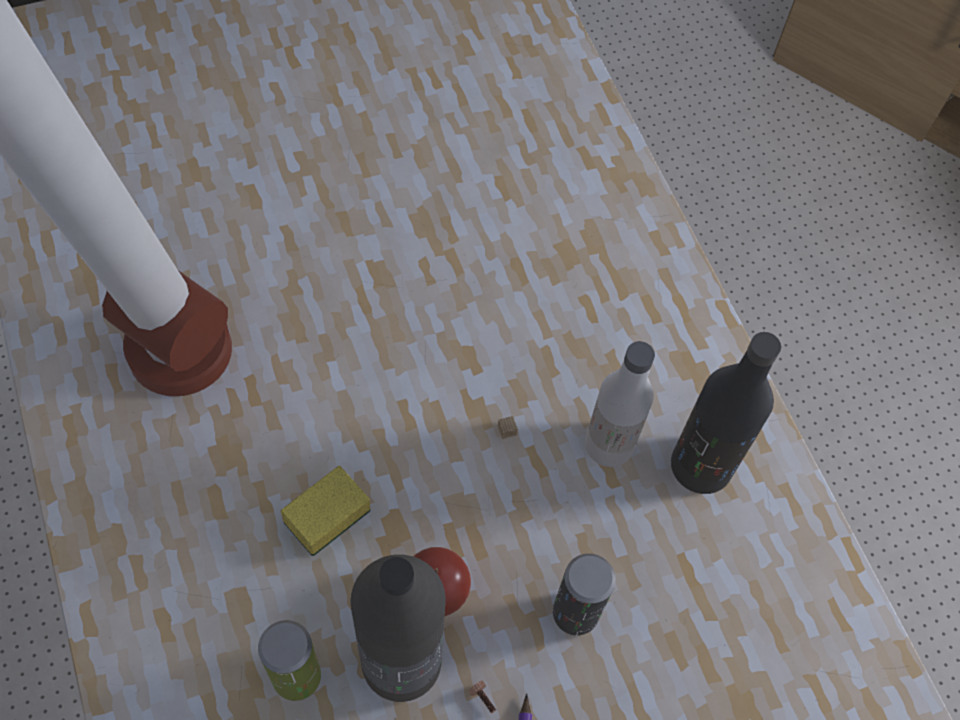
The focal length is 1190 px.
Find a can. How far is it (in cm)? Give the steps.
Location: (290, 660)
Endpoints: (265, 668), (314, 652)
Size in the image = √((314 - 265)² + (668 - 652)²) = 52 px
Actual size ≈ 5.0 cm
Distance from the camera = focal length · actual size / size in the image = 1190 · 5.0 / 52 = 114.4 cm
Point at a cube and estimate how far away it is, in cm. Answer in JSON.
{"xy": [507, 427], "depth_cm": 142.6}
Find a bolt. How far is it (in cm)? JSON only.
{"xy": [482, 695], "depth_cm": 128.2}
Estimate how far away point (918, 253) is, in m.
2.67
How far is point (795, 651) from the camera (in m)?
1.33
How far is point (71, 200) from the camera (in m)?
1.07
